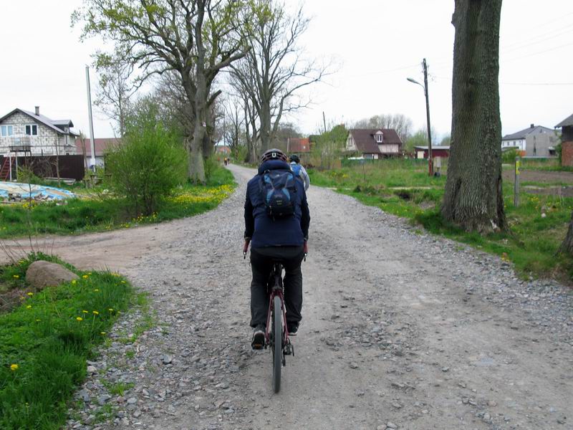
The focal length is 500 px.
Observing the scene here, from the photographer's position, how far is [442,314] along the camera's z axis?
615cm

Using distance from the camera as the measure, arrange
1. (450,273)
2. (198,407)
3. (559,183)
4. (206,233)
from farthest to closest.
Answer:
1. (559,183)
2. (206,233)
3. (450,273)
4. (198,407)

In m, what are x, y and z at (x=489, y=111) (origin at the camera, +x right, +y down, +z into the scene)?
(4.42, -2.25, 10.95)

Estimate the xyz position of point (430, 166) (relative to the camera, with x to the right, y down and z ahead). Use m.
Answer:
(10.11, -3.40, 35.44)

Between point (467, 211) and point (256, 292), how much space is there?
25.8ft

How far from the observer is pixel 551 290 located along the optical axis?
690 cm

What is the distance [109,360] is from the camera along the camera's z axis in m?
4.89

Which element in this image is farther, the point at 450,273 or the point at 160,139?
the point at 160,139

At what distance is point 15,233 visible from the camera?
14.4m

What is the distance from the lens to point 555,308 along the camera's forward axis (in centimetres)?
620

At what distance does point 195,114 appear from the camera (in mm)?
30812

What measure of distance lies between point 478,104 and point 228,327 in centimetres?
788

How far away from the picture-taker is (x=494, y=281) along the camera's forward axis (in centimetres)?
759

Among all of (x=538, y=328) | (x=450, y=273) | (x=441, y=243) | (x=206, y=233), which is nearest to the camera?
(x=538, y=328)

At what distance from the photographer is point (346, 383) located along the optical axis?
14.3 ft

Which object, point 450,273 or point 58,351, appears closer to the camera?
point 58,351

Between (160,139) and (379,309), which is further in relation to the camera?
(160,139)

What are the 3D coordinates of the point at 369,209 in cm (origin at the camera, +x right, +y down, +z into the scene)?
(287, -19, 1744)

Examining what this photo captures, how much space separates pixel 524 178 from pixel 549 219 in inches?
818

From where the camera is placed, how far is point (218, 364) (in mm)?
4914

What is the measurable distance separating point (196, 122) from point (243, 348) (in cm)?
2587

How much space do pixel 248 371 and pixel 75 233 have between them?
38.4 feet

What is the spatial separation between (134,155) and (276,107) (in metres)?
32.3
